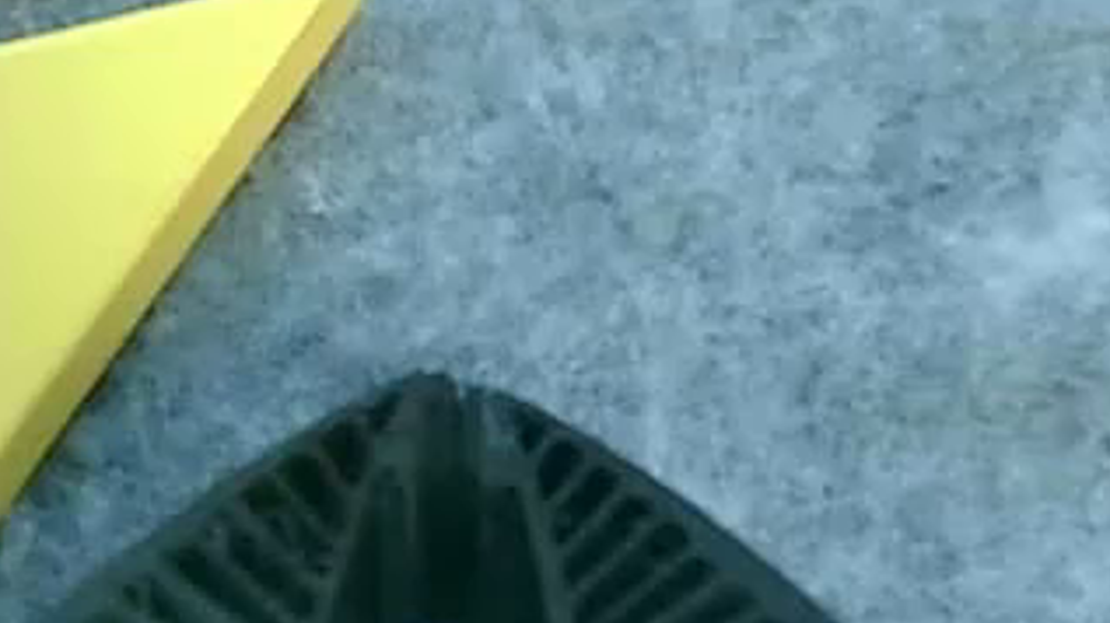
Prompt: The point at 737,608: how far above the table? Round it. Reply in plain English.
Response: Its height is 4 cm.

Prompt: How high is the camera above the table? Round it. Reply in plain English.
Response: It's 14 cm up.

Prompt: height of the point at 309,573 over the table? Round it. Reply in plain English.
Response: Its height is 4 cm.

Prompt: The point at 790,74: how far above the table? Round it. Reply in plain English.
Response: It's 0 cm up.

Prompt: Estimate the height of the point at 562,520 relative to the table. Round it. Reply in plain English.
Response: It's 3 cm up.

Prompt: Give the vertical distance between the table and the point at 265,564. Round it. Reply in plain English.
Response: It's 4 cm up.

